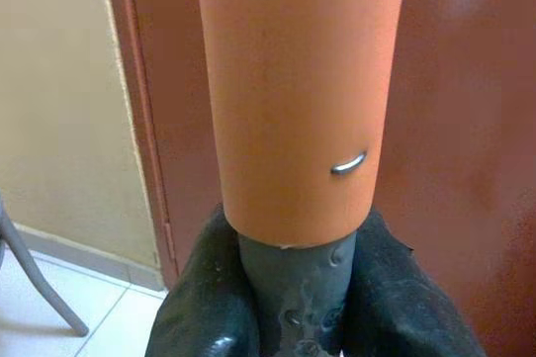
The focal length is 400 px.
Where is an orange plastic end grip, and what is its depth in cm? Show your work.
Position in the image: (300, 39)
Endpoints: (212, 106), (385, 106)
Apparent size = 385 − 212 = 173 px
Real size ≈ 2.5 cm
Depth = focal length × real size / apparent size = 400 × 2.5 / 173 = 5.8 cm
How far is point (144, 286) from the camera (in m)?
1.09
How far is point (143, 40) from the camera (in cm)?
63.4
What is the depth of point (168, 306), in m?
0.07
